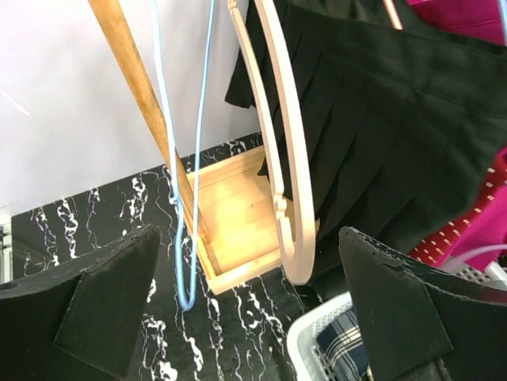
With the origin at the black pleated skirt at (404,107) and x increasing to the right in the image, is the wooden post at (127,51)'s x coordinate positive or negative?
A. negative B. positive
A
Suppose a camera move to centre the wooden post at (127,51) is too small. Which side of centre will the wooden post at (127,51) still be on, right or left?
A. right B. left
B
